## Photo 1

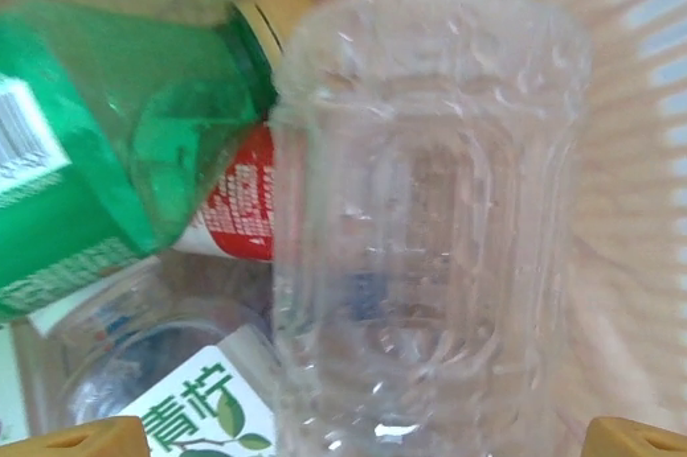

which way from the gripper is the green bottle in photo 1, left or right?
Left.
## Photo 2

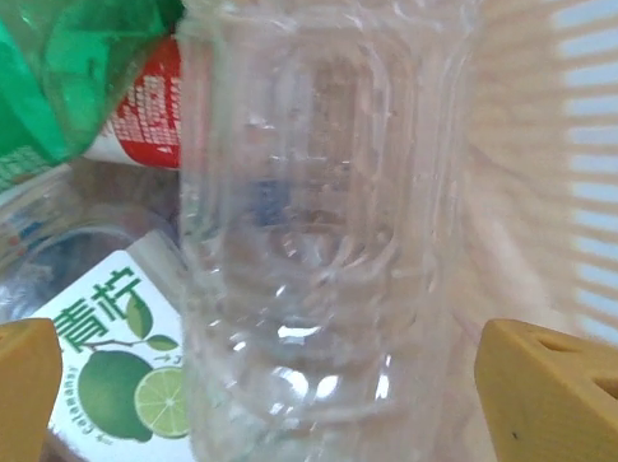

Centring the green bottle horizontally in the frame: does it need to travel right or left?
Right.
